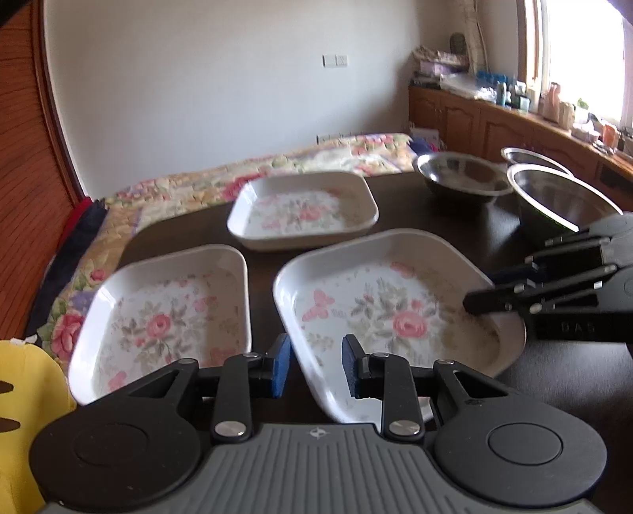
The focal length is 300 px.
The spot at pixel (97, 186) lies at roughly 161 cm from the camera.
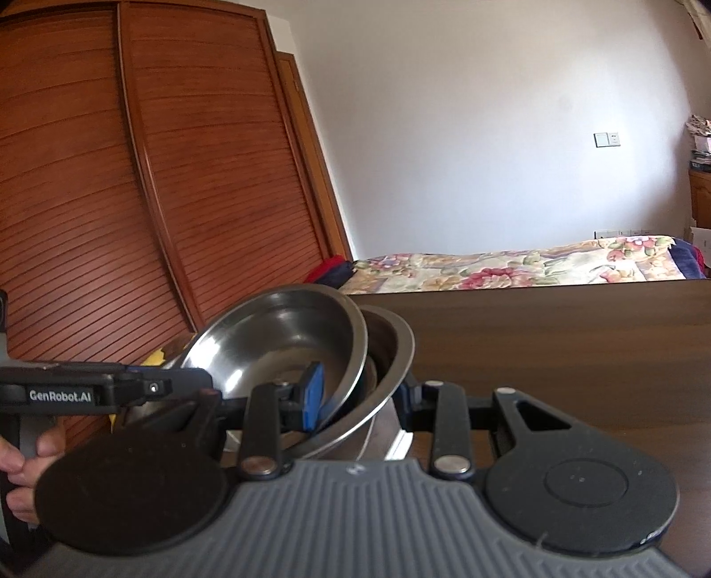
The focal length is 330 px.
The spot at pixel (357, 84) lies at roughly 197 cm from the camera.
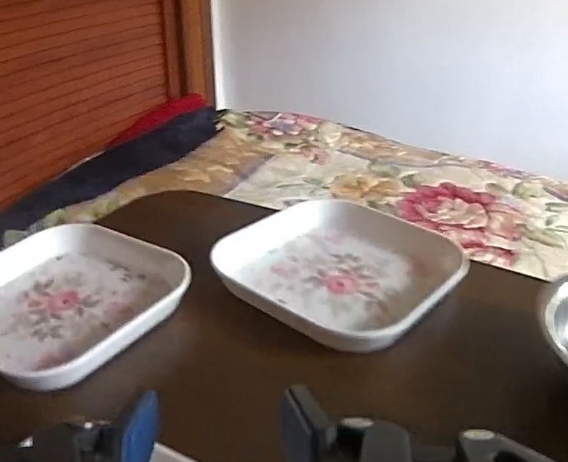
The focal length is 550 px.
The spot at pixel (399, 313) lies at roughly 34 cm from the camera.
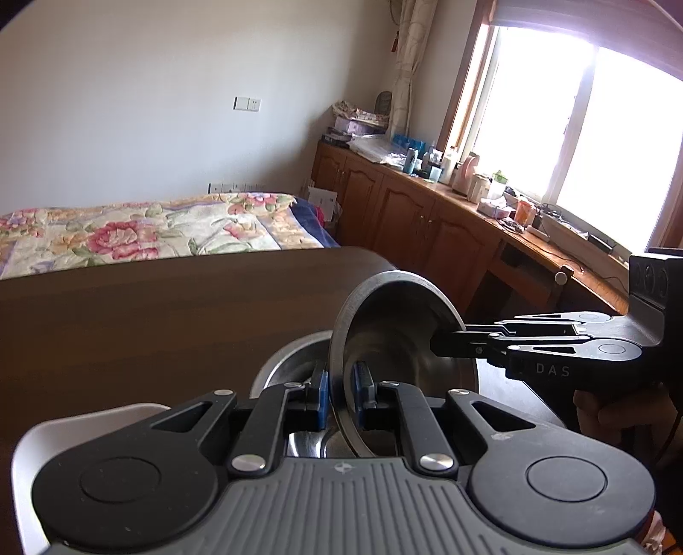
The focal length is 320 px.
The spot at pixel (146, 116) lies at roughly 138 cm from the camera.
